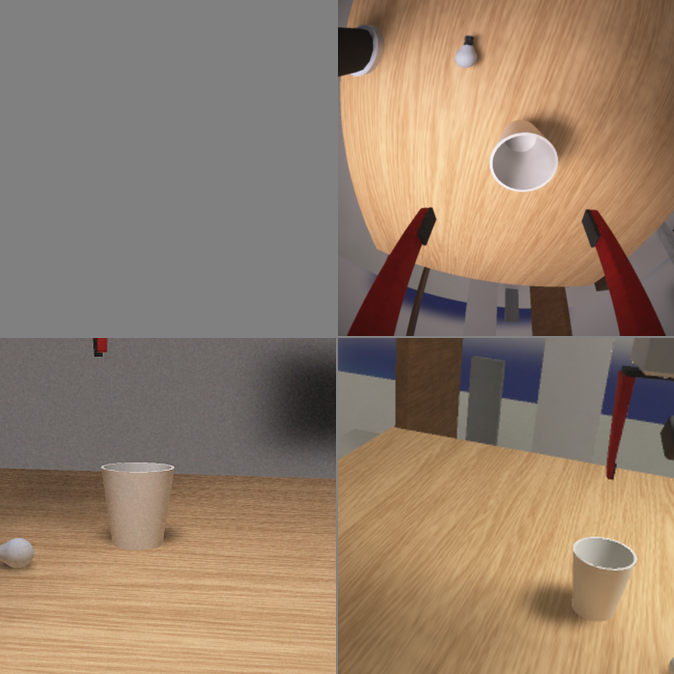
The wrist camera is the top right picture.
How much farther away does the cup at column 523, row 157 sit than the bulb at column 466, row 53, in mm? 88 mm
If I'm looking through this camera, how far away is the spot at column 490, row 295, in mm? 1376 mm
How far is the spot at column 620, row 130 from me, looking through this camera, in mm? 269 mm
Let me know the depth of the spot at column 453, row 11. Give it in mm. 178 mm
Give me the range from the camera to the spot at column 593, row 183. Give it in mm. 330 mm
